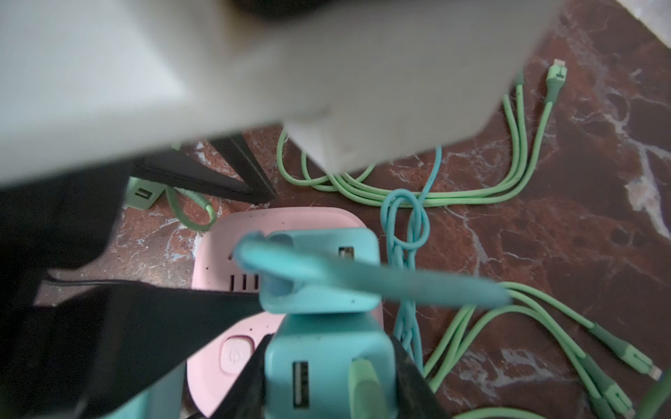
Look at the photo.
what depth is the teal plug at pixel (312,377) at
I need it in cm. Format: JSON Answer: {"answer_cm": 7.1}
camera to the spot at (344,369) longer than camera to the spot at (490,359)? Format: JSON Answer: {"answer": false}
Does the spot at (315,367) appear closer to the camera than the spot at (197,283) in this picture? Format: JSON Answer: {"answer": true}
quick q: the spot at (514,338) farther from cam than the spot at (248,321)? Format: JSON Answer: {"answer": true}
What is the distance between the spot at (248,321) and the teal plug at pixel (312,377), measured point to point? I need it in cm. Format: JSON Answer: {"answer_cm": 5.8}
